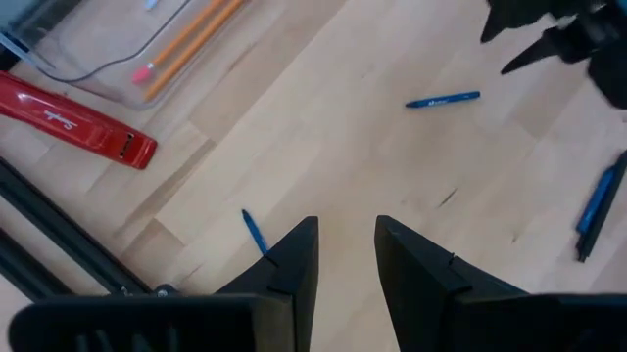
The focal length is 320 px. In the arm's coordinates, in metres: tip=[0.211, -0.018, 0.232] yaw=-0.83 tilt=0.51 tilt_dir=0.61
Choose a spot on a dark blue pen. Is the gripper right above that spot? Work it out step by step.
Dark blue pen: at (471, 96)
Where the gripper would land: (309, 230)
Error right in the picture ≈ 0.188 m
Error up in the picture ≈ 0.156 m
Picture right, in the arm's axes = (cos(yaw), sin(yaw)) = (cos(-0.83), sin(-0.83)) = (0.675, -0.738)
Picture up, in the arm's axes = (-sin(yaw), cos(yaw)) = (0.738, 0.675)
Move = error right · picture right + error up · picture up = 0.188 · (0.675, -0.738) + 0.156 · (0.738, 0.675) = (0.242, -0.033) m
New position = tip + move = (0.211, -0.018) + (0.242, -0.033) = (0.453, -0.051) m
Length of the move = √(0.242² + (-0.033)²) = 0.244 m
Lined up (within 0.02 m)? 0.244 ≥ 0.02, so no
